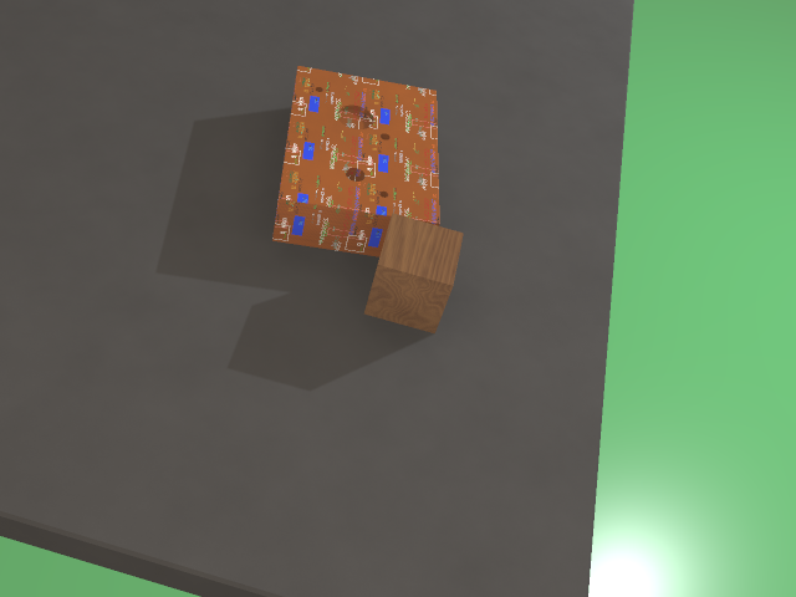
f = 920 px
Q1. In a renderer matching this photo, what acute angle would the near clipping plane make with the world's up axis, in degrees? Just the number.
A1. 48

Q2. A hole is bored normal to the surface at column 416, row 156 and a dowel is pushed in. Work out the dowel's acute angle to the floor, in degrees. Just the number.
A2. 90

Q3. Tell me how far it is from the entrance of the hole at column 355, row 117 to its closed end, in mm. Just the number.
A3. 4

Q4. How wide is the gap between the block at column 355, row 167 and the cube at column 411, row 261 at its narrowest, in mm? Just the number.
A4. 6

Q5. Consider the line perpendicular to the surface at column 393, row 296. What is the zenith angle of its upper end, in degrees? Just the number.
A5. 90

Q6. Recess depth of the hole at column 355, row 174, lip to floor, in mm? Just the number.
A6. 7

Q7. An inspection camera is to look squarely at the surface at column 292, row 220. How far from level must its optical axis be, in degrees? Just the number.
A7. 0

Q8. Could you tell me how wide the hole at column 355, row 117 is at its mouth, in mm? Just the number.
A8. 29

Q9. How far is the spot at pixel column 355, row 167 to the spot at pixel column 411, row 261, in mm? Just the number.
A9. 103

